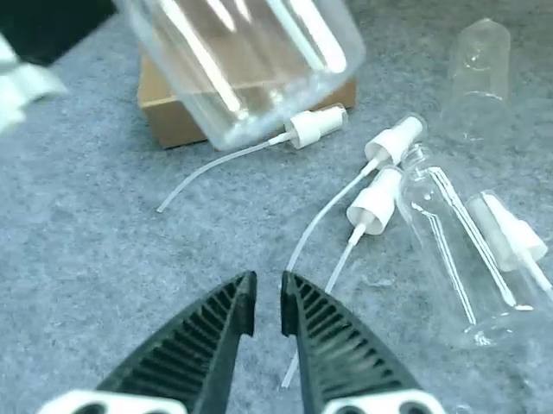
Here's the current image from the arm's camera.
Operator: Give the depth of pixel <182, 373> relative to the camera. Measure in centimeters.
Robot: 8.2 centimeters
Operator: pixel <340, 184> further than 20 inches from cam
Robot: no
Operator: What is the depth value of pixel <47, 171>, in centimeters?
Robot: 29.9 centimeters
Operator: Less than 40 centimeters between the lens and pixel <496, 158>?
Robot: yes
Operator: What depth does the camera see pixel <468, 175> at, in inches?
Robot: 9.5 inches
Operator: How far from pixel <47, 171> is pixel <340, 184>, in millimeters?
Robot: 223 millimeters
